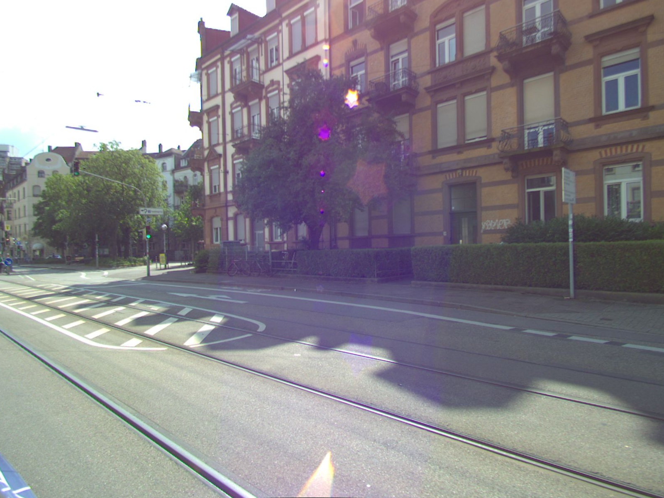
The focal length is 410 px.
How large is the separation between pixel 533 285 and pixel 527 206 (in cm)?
641

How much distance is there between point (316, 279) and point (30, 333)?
34.7ft

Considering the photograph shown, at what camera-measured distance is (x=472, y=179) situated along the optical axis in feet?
58.0

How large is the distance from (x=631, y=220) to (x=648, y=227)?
472 mm

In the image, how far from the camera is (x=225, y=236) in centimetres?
3019

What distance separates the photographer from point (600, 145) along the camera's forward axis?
47.6 ft

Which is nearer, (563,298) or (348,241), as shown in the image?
(563,298)

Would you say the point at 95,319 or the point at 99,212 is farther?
the point at 99,212

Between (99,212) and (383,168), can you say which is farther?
(99,212)

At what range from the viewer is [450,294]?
38.2 ft

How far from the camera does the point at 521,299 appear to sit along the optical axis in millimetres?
10263

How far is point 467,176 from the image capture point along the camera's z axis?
17844 millimetres

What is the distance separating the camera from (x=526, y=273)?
36.3ft

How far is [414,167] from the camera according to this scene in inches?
769

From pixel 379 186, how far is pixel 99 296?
35.3 ft

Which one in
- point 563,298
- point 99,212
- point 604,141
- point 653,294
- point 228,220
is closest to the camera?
point 653,294

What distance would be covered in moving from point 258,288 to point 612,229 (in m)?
12.0

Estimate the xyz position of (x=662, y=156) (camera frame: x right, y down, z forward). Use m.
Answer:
(10.50, -2.85, 13.56)

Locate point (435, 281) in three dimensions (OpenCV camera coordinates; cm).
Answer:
(322, 99, 1313)

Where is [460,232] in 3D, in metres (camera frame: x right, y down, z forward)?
(5.64, -0.70, 18.48)

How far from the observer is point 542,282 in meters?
10.8

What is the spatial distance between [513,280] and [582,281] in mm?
1603

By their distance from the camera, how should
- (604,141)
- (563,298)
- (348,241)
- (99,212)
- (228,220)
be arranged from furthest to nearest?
(99,212) > (228,220) > (348,241) > (604,141) > (563,298)
